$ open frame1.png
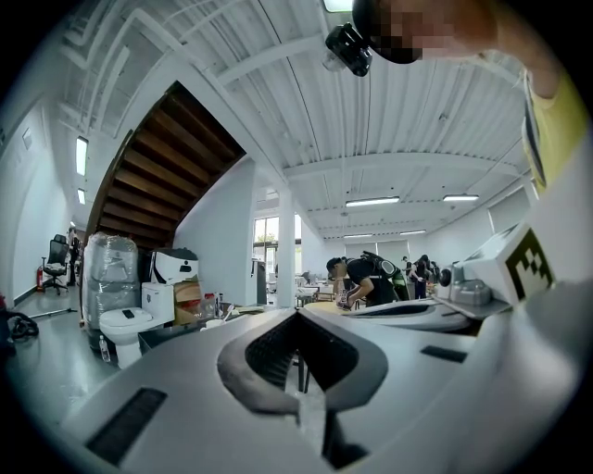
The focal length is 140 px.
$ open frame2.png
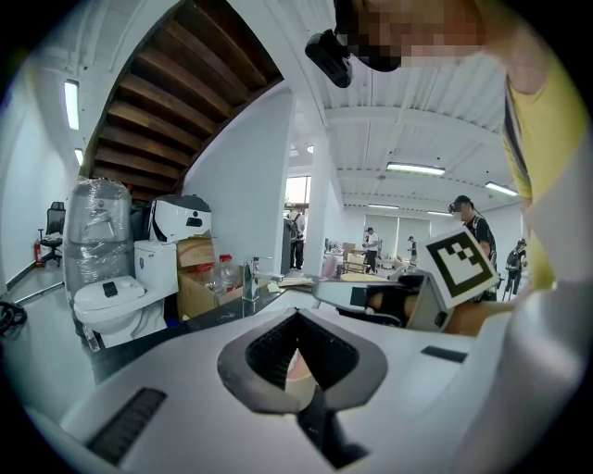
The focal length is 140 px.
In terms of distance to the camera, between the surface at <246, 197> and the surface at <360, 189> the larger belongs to the surface at <360, 189>.
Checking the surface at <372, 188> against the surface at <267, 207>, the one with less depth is the surface at <267, 207>.
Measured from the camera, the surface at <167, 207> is 3 ft away.
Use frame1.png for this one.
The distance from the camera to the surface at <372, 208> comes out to 12 ft.
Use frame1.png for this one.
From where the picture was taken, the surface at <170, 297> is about 3 ft away.
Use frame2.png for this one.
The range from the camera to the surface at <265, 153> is 4 ft.
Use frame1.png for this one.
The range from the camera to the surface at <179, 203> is 6 ft.
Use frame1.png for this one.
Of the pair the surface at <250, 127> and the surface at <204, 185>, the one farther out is the surface at <204, 185>.
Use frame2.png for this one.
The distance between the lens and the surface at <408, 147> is 6 ft.
